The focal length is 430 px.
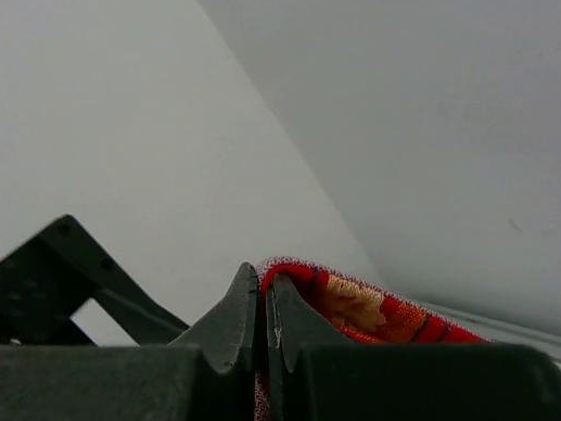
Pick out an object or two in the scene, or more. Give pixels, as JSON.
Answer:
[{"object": "red hem", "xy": [347, 331]}]

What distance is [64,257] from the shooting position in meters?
0.23

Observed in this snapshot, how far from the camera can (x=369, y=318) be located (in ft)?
0.51

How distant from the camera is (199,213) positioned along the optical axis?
76.2 cm

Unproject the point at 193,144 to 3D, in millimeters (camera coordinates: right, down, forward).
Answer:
(-154, -117, 753)

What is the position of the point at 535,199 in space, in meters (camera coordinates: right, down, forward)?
(0.334, -0.015, 0.564)

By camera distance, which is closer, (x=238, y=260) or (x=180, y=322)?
(x=180, y=322)

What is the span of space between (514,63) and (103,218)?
1.987 ft

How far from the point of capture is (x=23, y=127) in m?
0.62

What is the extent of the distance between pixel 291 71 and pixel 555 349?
619mm

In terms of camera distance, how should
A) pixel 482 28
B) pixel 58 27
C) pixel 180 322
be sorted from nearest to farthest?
pixel 180 322 < pixel 482 28 < pixel 58 27

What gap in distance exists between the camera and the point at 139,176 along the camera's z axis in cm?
70.6

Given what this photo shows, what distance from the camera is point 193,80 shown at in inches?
29.56

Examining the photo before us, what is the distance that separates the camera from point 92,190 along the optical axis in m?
0.67

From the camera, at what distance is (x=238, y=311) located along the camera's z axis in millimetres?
98

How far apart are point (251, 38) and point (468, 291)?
0.60 m

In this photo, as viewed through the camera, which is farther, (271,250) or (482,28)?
(271,250)

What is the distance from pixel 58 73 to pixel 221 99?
273 mm
